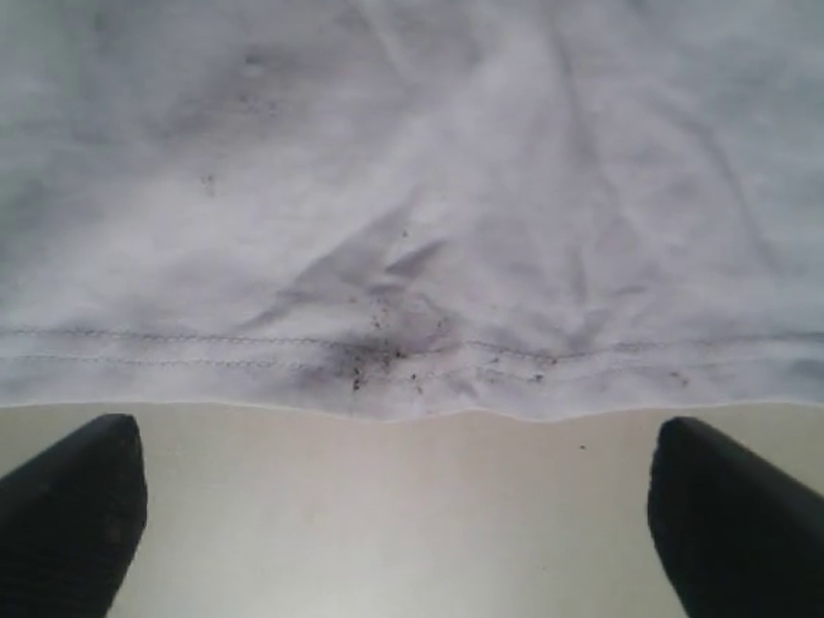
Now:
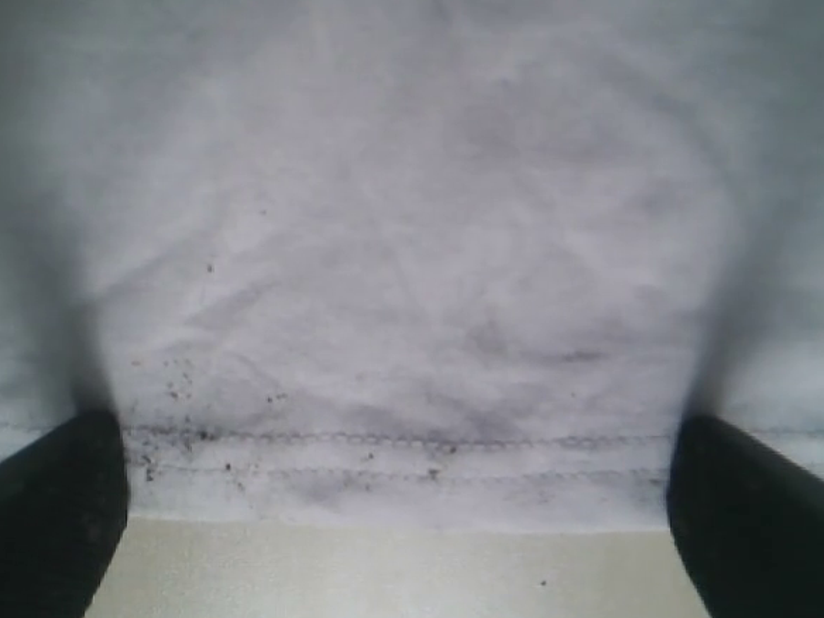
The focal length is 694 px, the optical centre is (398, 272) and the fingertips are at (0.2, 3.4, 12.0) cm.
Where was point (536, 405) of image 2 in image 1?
[603, 324]
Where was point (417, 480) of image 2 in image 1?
[526, 381]
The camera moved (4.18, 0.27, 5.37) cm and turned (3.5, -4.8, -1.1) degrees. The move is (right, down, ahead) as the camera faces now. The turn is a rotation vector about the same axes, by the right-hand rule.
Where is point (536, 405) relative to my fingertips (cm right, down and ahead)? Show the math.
Same point in image 1: (603, 324)
Lens distortion: small
Corrected for the turn = (603, 324) rotated by (-3.5, 4.8, 1.1) degrees = (668, 374)
Parallax in x = 668 - 536 = 132 px
Pixels from centre = 668 - 398 = 270 px
Depth = (focal length * move right - pixels from centre * move ahead) / parallax = (694 * 4.18 - 270 * 5.37) / 132 = (2900.92 - 1449.9) / 132 = 1451.02 / 132 = 11.0 cm
Right of the camera = (x - centre x) * depth / focal length = (536 - 398) * 11.0 / 694 = 2.2 cm
Down from the camera = (y - centre y) * depth / focal length = (405 - 272) * 11.0 / 694 = 2.1 cm
From the fingertips = (right, down, depth) - fingertips = (2.2, 2.1, 11.0) - (0.2, 3.4, 12.0) = (2.0, -1.3, -1.0) cm
Between the fingers? maybe
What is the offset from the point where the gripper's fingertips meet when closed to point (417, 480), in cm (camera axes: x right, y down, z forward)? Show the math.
Same point in image 1: (526, 381)
Lens distortion: small
Corrected for the turn = (526, 381) rotated by (-3.5, 4.8, 1.1) degrees = (587, 431)
Parallax in x = 587 - 417 = 170 px
Pixels from centre = 587 - 398 = 189 px
Depth = (focal length * move right - pixels from centre * move ahead) / parallax = (694 * 4.18 - 189 * 5.37) / 170 = (2900.92 - 1014.93) / 170 = 1885.99 / 170 = 11.1 cm
Right of the camera = (x - centre x) * depth / focal length = (417 - 398) * 11.1 / 694 = 0.3 cm
Down from the camera = (y - centre y) * depth / focal length = (480 - 272) * 11.1 / 694 = 3.3 cm
From the fingertips = (right, down, depth) - fingertips = (0.3, 3.3, 11.1) - (0.2, 3.4, 12.0) = (0.1, -0.1, -0.9) cm
Between the fingers? yes
